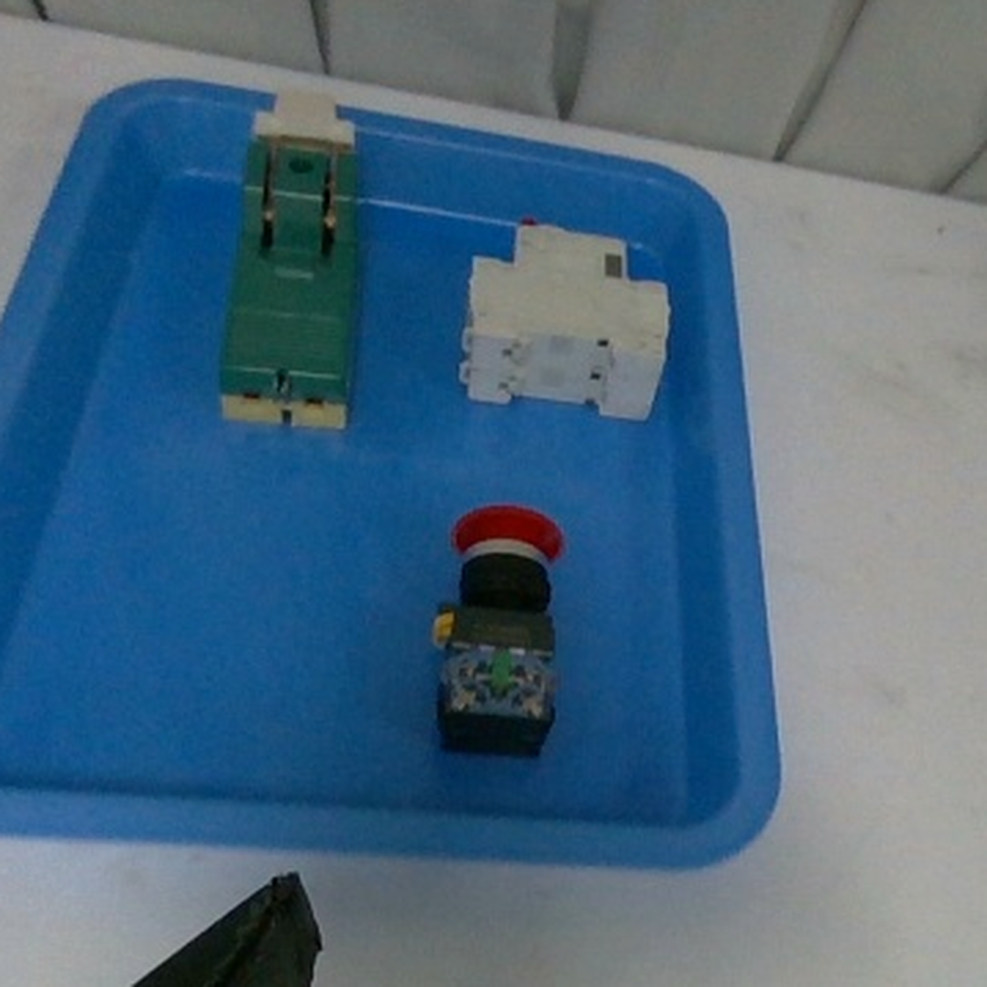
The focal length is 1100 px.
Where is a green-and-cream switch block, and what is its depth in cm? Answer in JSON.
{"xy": [292, 276], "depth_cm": 39.9}
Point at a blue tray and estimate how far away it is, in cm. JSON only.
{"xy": [97, 650], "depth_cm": 34.6}
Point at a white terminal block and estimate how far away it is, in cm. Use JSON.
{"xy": [564, 328], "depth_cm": 40.8}
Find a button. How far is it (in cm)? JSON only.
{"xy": [501, 633], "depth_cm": 34.3}
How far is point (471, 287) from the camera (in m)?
0.41
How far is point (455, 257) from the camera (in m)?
0.47
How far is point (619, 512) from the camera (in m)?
0.42
